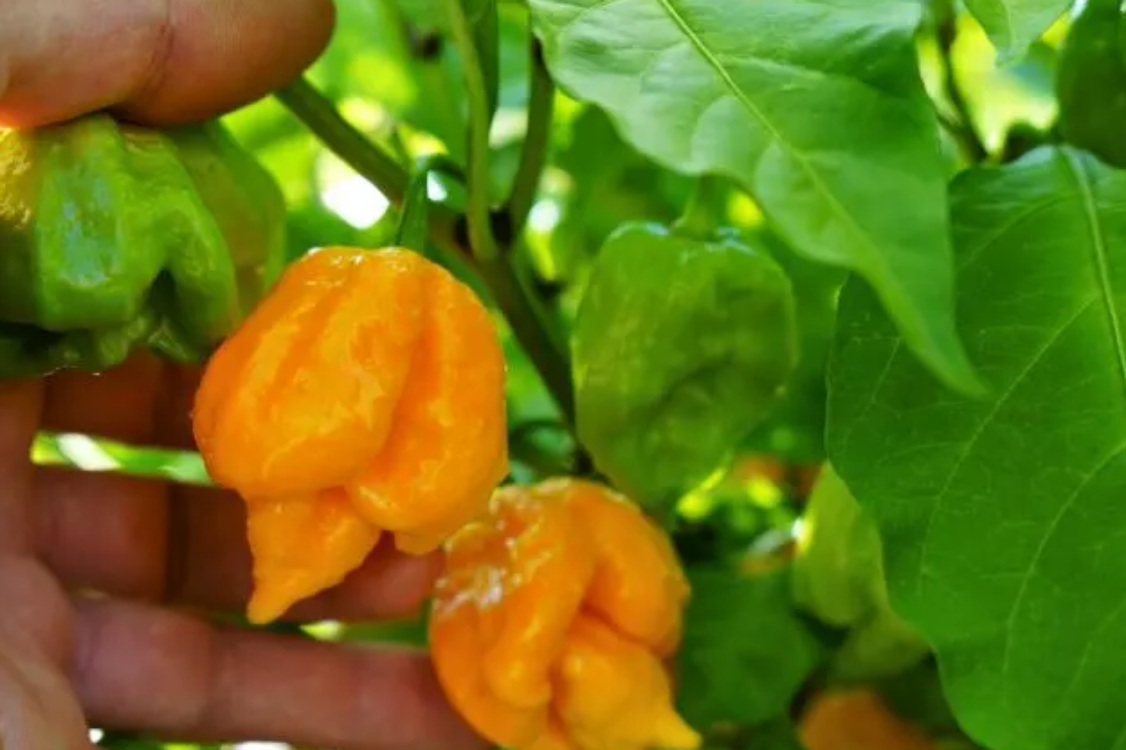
* **width of the ripe orange chili pepper near column 352, row 417 (centimetres):** 4
* **farther of the ripe orange chili pepper near column 352, row 417 and the green leaf near column 777, row 96:** ripe orange chili pepper
